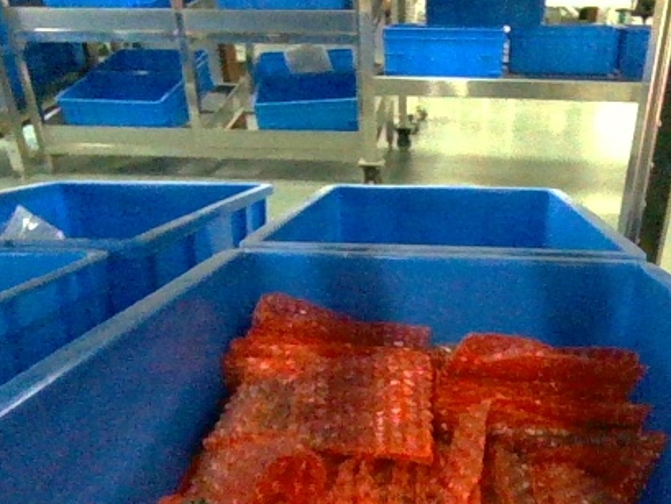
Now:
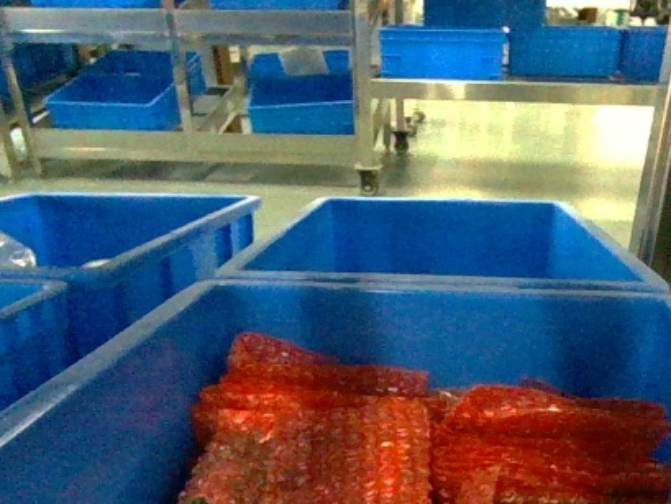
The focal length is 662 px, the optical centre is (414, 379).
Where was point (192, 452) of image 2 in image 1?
[224, 391]
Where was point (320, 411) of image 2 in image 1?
[336, 358]
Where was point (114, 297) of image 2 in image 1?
[146, 266]
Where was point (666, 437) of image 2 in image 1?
[639, 380]
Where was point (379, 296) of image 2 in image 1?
[387, 262]
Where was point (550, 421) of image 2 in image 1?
[536, 364]
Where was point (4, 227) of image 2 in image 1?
[35, 210]
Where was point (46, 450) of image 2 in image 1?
[115, 368]
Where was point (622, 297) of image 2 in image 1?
[603, 263]
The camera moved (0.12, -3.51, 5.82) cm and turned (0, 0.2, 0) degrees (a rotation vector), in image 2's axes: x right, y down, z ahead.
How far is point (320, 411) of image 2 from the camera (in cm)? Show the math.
Match in image 1: (336, 358)
Lens distortion: small
Without the rotation = (336, 358) rotated by (0, -0.2, 0) degrees = (334, 358)
Disparity in y = 358 - 411 = -53 px
Pixels from centre = 358 - 379 = -21 px
Depth = (focal length · move down - pixels from centre · move ahead) / disparity = (662 · (-3.51) - (-21) · 5.82) / (-53) = (-2323.62 - (-122.22)) / (-53) = -2201.4 / (-53) = 41.5 cm
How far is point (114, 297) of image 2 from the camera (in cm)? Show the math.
Match in image 1: (146, 266)
Lens distortion: small
Without the rotation = (146, 266) rotated by (0, -0.2, 0) degrees = (143, 266)
Disparity in y = 266 - 297 = -31 px
Pixels from centre = 266 - 379 = -113 px
Depth = (focal length · move down - pixels from centre · move ahead) / disparity = (662 · (-3.51) - (-113) · 5.82) / (-31) = (-2323.62 - (-657.66)) / (-31) = -1665.96 / (-31) = 53.7 cm
